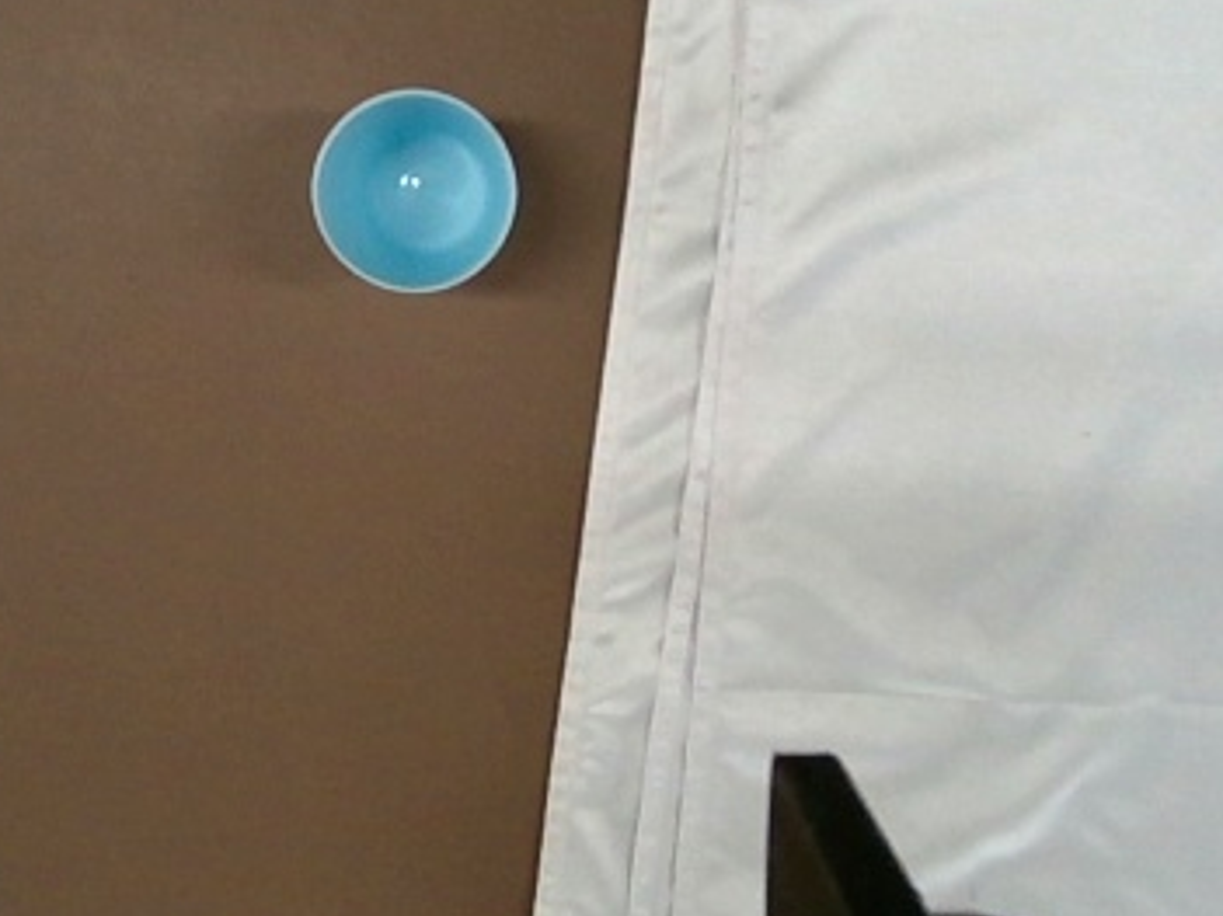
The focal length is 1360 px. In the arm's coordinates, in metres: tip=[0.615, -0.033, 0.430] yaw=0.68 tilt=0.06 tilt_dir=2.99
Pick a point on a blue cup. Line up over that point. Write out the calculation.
Blue cup: at (412, 193)
Spot straight below the gripper: (478, 400)
Gap right in the picture ≈ -0.026 m
Gap up in the picture ≈ 0.092 m
Picture right, in the arm's axes = (cos(yaw), sin(yaw)) = (cos(0.68), sin(0.68)) = (0.778, 0.629)
Picture up, in the arm's axes = (-sin(yaw), cos(yaw)) = (-0.629, 0.778)
Move = gap right × picture right + gap up × picture up = -0.026 × (0.778, 0.629) + 0.092 × (-0.629, 0.778) = (-0.078, 0.055) m
Goal = tip + move = (0.615, -0.033) + (-0.078, 0.055) = (0.537, 0.022) m
Distance to move = √((-0.078)² + 0.055²) = 0.095 m
Lined up to begin with (within 0.02 m)? 0.095 ≥ 0.02, so no
